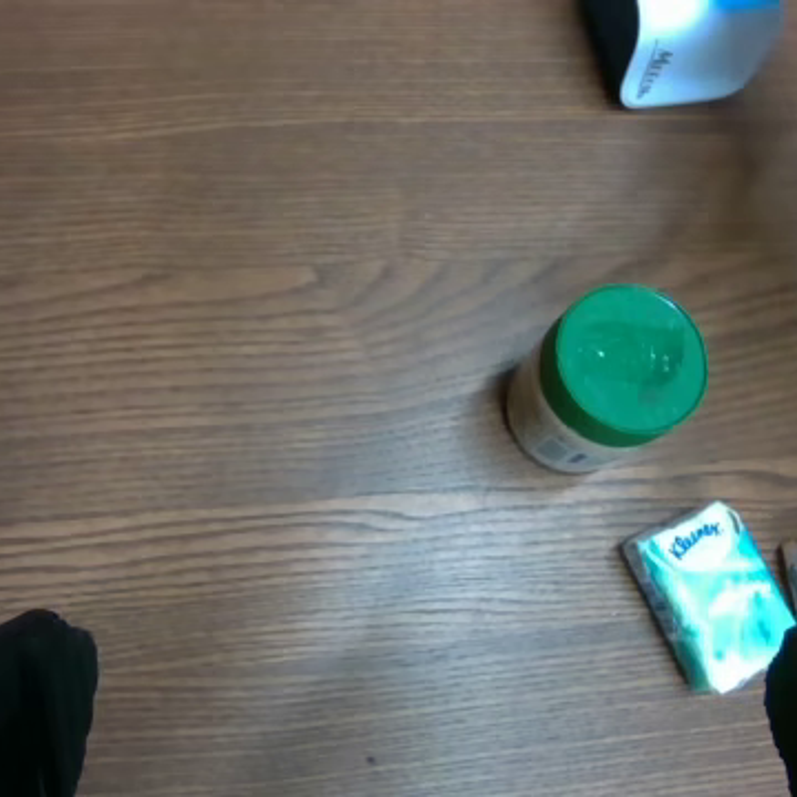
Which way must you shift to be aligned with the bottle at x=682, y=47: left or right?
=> right
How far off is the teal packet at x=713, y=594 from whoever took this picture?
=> 0.325 m
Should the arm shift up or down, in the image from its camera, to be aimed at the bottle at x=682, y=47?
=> up
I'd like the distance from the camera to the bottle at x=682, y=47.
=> 0.392 m
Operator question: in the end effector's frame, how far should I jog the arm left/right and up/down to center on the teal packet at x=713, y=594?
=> 0.131 m to the right, then 0.150 m down
